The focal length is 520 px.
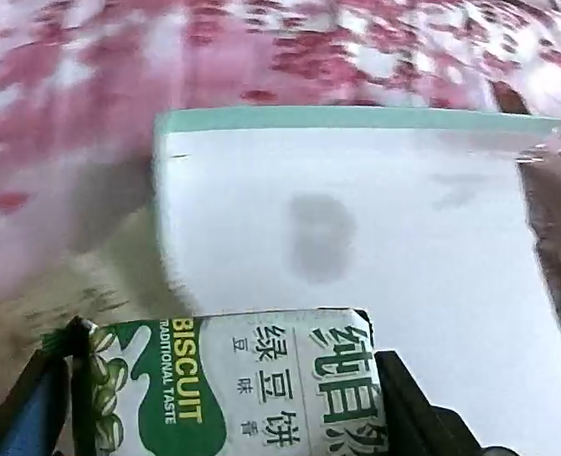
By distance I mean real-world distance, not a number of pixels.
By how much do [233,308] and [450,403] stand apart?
10.2 centimetres

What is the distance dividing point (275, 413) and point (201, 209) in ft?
0.464

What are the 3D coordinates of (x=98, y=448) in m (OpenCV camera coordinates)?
(-0.033, 0.041, 0.086)

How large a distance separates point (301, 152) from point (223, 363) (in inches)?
6.57

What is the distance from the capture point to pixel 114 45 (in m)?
0.263

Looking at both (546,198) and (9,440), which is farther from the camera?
(546,198)

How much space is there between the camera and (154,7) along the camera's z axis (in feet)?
0.933

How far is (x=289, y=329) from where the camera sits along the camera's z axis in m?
0.104

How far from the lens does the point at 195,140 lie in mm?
229

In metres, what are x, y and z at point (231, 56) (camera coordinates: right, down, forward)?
(-0.026, -0.095, 0.275)

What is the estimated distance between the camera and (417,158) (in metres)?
0.267

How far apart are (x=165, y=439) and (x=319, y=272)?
140 millimetres

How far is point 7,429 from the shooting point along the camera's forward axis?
0.248 feet

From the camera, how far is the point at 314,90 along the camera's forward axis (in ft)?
0.895

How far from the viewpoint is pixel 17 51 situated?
24.9 centimetres

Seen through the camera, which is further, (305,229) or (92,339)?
(305,229)

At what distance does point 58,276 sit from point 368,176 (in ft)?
0.505

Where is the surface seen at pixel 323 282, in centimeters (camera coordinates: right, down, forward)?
(1.9, 2.3, 22.0)

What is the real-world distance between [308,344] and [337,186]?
151mm

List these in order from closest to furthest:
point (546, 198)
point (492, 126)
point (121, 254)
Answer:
point (546, 198) → point (121, 254) → point (492, 126)

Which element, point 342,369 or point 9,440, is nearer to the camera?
point 9,440

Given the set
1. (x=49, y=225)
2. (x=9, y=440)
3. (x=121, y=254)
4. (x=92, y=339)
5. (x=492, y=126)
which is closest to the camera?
(x=9, y=440)

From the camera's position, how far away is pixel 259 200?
0.765ft
